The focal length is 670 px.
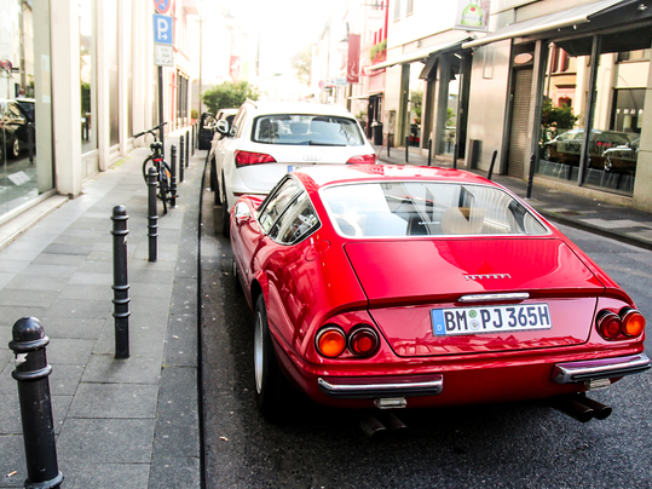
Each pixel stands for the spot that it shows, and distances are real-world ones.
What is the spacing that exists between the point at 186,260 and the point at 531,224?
4249 millimetres

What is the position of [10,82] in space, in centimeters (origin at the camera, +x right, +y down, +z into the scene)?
(-383, -196, 827)

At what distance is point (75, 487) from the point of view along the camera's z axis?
2863 millimetres

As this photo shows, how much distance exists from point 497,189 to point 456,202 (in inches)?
14.9

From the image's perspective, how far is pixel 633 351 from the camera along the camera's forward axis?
324 cm

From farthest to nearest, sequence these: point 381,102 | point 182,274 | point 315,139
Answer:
1. point 381,102
2. point 315,139
3. point 182,274

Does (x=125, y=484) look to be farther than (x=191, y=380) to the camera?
No

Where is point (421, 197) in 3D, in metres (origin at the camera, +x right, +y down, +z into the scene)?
(0.57, -0.28, 3.97)

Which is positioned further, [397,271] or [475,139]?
[475,139]

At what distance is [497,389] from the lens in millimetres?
3052

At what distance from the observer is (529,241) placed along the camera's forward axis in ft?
11.9

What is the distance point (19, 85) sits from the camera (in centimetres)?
871

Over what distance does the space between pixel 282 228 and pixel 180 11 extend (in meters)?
35.9

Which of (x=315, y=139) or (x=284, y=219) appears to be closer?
(x=284, y=219)

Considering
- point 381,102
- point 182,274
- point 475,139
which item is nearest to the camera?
point 182,274

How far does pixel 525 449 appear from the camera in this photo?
3.49m

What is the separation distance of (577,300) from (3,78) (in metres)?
7.25

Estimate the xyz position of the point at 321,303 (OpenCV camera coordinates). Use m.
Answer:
(-0.02, 0.27, 3.03)

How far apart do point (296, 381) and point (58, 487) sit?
1132 mm

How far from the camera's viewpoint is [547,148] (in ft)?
55.9

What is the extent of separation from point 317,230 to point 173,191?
7354 mm

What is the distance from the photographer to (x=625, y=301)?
3.31 m

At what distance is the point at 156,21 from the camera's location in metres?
12.9
